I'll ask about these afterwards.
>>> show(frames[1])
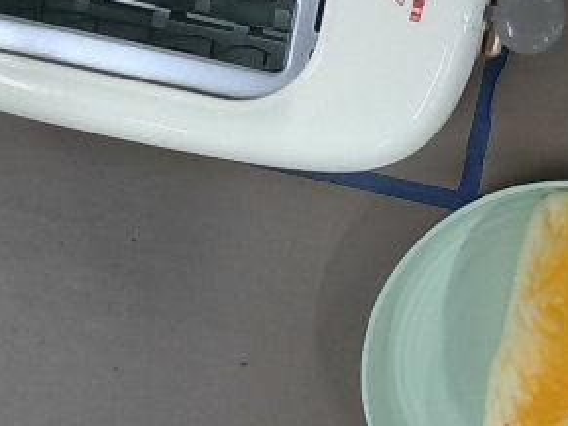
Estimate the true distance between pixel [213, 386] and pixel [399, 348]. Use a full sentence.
The vector from pixel [213, 386] to pixel [399, 348] has a length of 10.2 centimetres.
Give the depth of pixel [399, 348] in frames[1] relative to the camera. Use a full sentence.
The distance from the camera to pixel [399, 348] in frames[1] is 46.2 centimetres.
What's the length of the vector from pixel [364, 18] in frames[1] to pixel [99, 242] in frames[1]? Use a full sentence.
In the real scene, pixel [364, 18] in frames[1] and pixel [99, 242] in frames[1] are separated by 24.2 centimetres, point to point.
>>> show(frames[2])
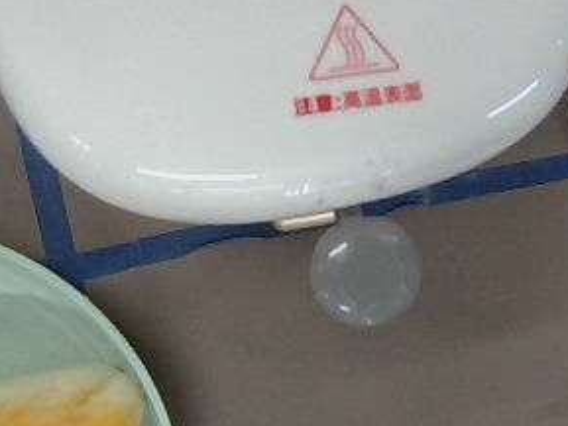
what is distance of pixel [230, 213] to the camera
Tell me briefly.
The z-distance from the camera to pixel [230, 213] is 18.6 centimetres.
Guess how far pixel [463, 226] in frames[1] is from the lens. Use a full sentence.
The z-distance from the camera to pixel [463, 226] in frames[1] is 44.1 centimetres.
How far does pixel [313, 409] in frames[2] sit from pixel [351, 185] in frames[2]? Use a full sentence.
The segment joining pixel [351, 185] in frames[2] and pixel [313, 409] in frames[2] has a length of 18.4 centimetres.
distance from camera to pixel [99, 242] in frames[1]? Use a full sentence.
From the lens, pixel [99, 242] in frames[1] is about 48.5 centimetres away.
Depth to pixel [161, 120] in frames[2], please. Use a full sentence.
The range from the camera to pixel [161, 120] in frames[2] is 17.7 centimetres.
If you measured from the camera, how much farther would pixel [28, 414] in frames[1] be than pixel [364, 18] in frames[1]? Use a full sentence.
From the camera, pixel [28, 414] in frames[1] is more distant than pixel [364, 18] in frames[1] by 22.0 centimetres.
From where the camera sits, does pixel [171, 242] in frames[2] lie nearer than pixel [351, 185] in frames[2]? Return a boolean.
false
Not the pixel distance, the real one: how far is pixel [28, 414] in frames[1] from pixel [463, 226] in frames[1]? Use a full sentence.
Between pixel [28, 414] in frames[1] and pixel [463, 226] in frames[1], the distance is 25.2 centimetres.
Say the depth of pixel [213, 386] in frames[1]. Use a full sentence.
As far as I can tell, pixel [213, 386] in frames[1] is 49.0 centimetres from the camera.
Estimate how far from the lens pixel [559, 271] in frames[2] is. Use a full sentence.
Pixel [559, 271] in frames[2] lies at roughly 34.7 centimetres from the camera.
